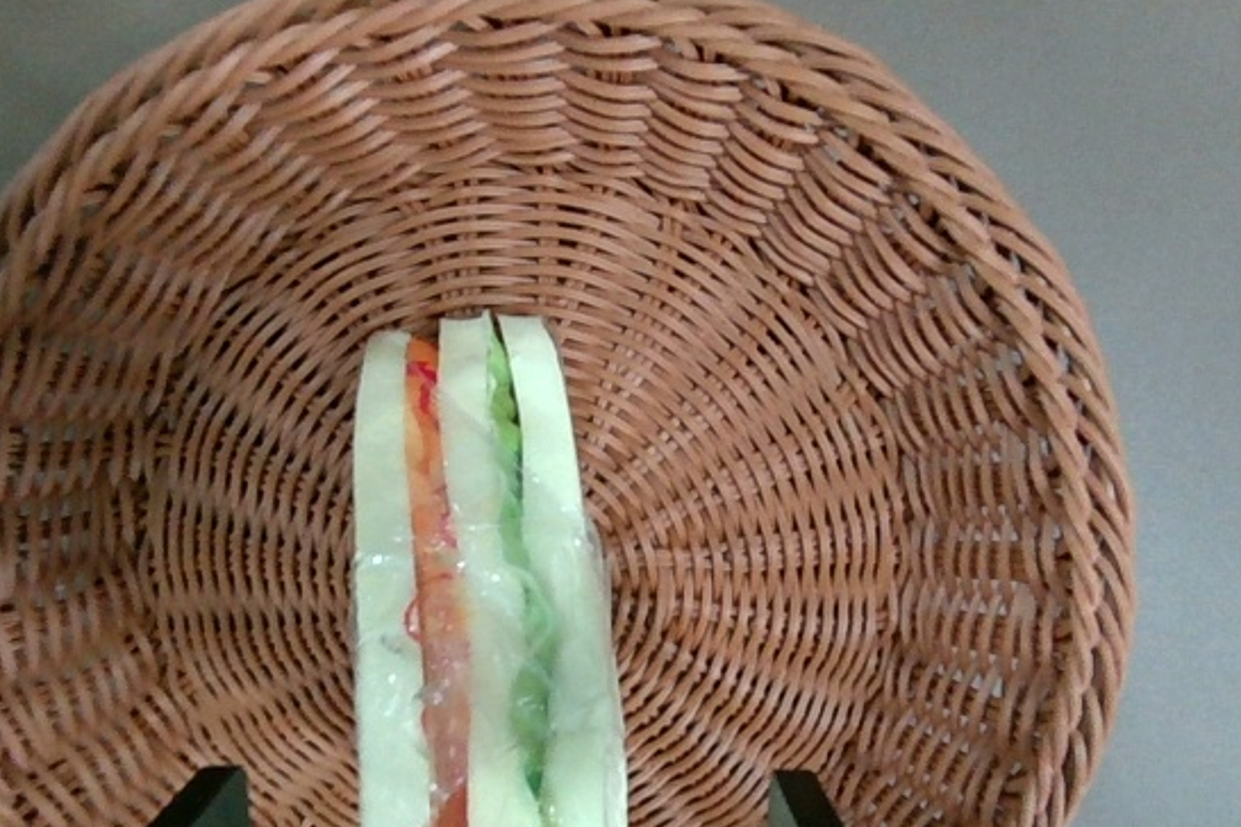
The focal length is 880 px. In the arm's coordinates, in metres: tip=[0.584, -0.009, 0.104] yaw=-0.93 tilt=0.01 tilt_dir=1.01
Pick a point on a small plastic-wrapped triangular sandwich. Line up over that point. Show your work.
Small plastic-wrapped triangular sandwich: at (487, 696)
Where the gripper would land: (515, 782)
Gap right in the picture ~ -0.005 m
Gap up in the picture ~ 0.016 m
Picture right, in the arm's axes = (cos(yaw), sin(yaw)) = (cos(-0.93), sin(-0.93)) = (0.598, -0.802)
Picture up, in the arm's axes = (-sin(yaw), cos(yaw)) = (0.802, 0.598)
Move = gap right * picture right + gap up * picture up = -0.005 * (0.598, -0.802) + 0.016 * (0.802, 0.598) = (0.010, 0.014) m
Target = tip + move = (0.584, -0.009) + (0.010, 0.014) = (0.594, 0.005) m
Distance to move = sqrt(0.010**2 + 0.014**2) = 0.017 m
Lined up to begin with (within 0.02 m)? 0.017 < 0.02, so yes
